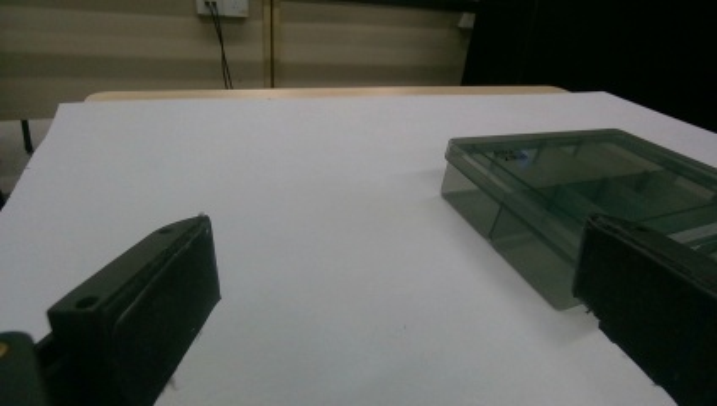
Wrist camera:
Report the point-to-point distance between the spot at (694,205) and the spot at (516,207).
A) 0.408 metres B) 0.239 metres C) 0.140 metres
C
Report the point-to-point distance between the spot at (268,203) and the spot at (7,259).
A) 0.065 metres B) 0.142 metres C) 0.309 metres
B
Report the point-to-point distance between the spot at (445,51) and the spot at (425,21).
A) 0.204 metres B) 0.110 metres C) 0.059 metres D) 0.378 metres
A
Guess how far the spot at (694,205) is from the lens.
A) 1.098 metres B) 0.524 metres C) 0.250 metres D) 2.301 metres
C
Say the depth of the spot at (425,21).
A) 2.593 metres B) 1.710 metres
B
